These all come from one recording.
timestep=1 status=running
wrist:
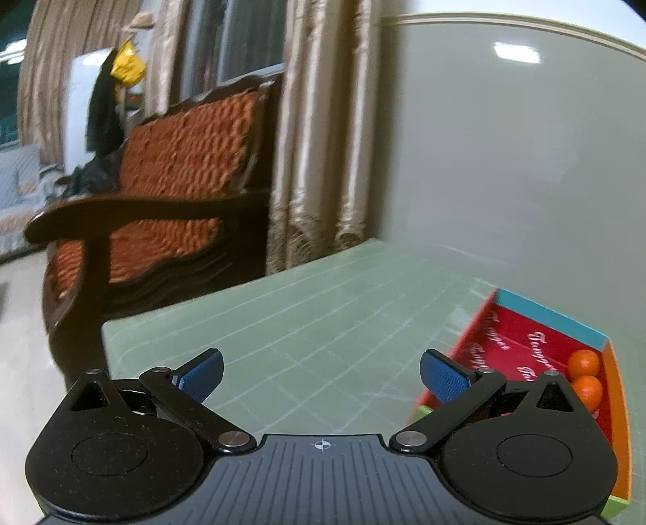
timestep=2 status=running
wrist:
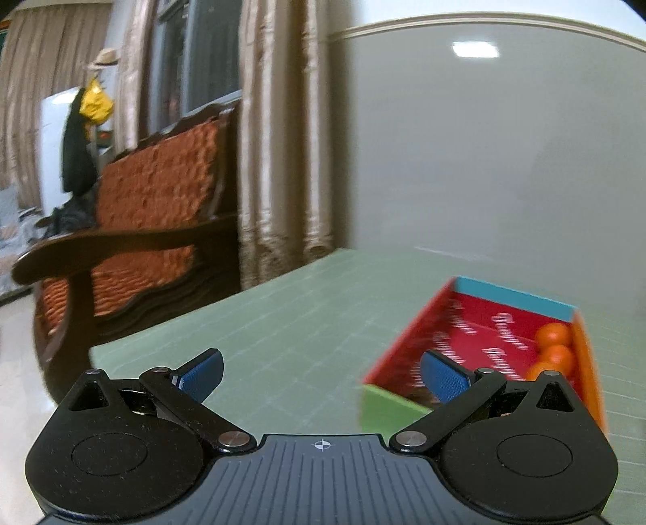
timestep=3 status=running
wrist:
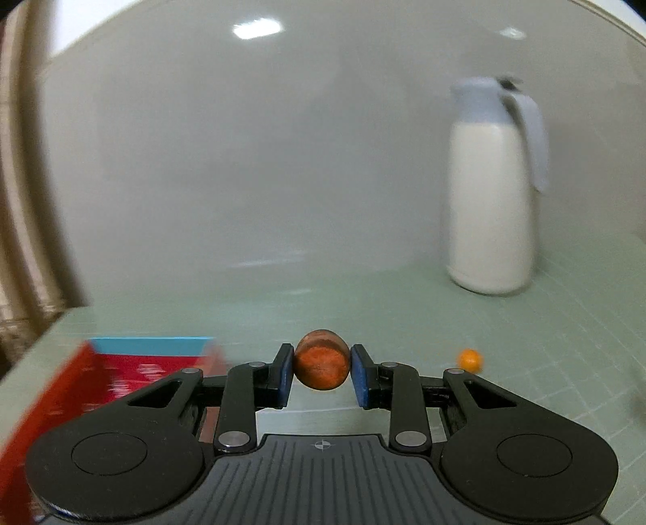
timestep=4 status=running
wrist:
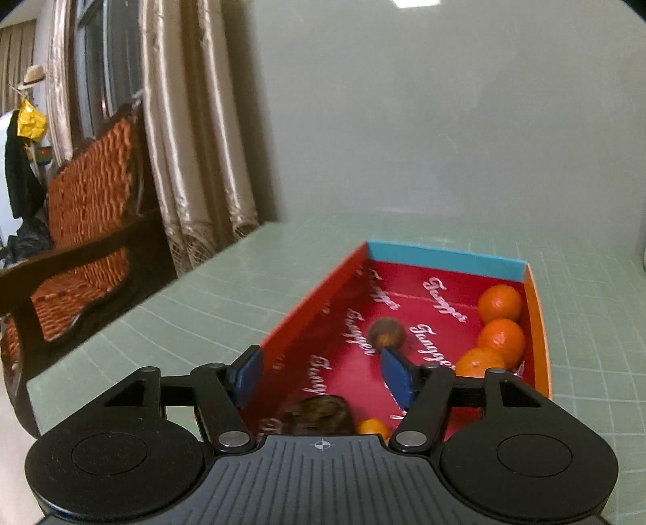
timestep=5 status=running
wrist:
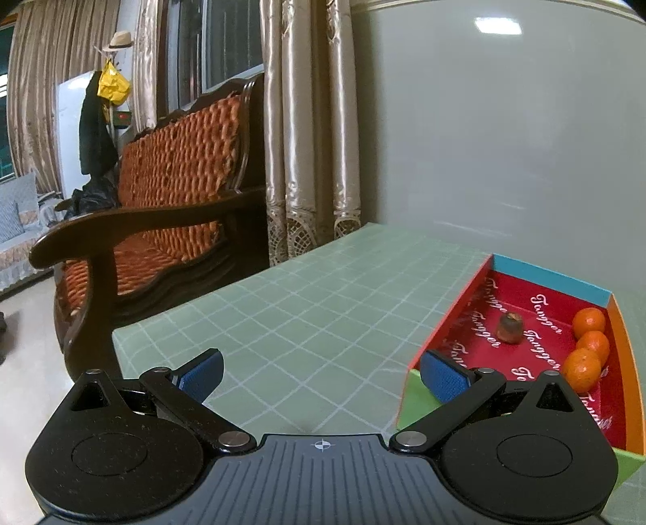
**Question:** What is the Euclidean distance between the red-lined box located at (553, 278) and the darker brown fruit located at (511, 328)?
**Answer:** 99 mm

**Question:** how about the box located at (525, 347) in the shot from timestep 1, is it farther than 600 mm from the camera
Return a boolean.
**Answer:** False

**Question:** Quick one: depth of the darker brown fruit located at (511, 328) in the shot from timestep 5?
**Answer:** 247 mm

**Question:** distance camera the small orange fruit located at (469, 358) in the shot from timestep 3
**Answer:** 222 mm

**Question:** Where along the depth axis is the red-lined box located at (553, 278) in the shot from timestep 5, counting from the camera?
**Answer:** 271 mm

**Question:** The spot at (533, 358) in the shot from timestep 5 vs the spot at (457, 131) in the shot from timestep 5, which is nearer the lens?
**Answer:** The spot at (533, 358) in the shot from timestep 5

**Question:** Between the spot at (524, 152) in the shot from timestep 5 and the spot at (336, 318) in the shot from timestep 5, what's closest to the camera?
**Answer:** The spot at (336, 318) in the shot from timestep 5

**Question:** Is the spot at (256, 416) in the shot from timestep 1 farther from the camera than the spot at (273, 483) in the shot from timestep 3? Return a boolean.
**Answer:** True

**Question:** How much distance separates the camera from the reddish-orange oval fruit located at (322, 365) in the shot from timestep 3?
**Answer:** 122 mm

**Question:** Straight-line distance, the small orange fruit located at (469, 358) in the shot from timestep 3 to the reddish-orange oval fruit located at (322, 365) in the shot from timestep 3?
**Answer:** 160 mm

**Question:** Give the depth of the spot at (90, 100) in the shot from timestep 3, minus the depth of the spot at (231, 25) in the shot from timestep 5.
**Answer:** -708 mm

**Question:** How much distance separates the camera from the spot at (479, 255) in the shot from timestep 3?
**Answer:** 338 mm

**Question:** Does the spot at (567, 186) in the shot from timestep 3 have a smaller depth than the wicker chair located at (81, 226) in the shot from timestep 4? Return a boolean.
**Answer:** True

